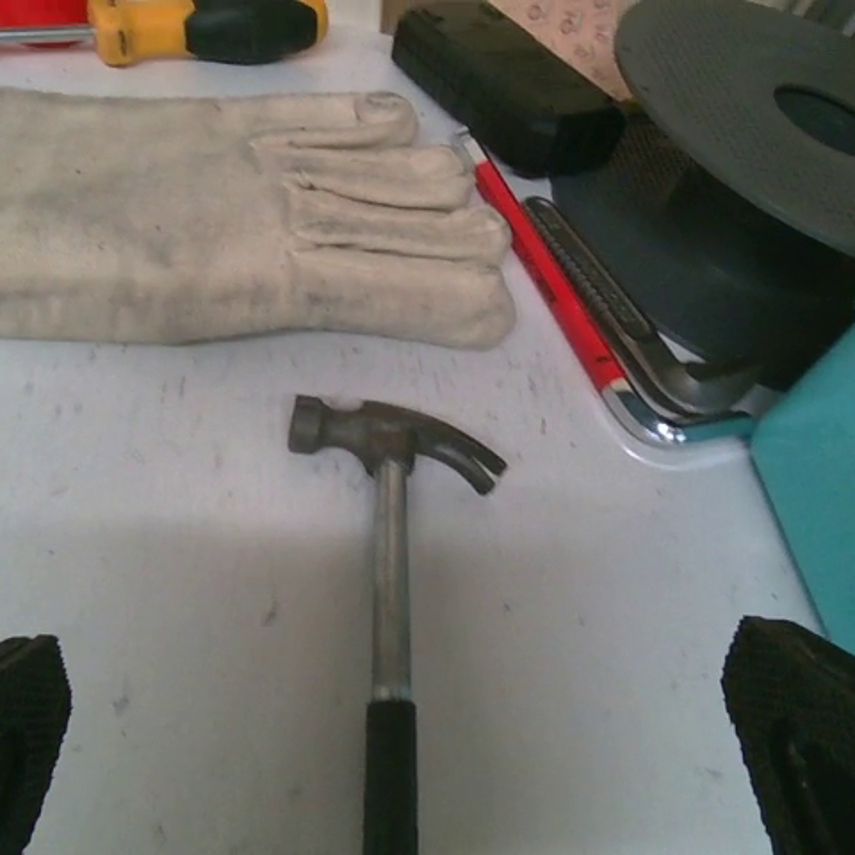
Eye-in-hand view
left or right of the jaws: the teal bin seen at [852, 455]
Hmm, right.

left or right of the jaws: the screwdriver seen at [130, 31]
Hmm, left.

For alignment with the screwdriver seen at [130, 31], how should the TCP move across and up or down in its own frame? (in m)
It's 0.111 m to the left and 0.091 m up in the gripper's frame.

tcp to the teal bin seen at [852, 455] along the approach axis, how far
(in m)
Around 0.111 m to go.

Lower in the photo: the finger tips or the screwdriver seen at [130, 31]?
The finger tips are lower in the photo.

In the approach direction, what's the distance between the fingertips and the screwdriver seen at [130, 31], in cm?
The screwdriver seen at [130, 31] is 26.3 cm ahead.

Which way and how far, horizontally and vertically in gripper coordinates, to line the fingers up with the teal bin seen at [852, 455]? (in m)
To center the teal bin seen at [852, 455] on the tool axis, the gripper moves 0.139 m to the right and 0.028 m down.

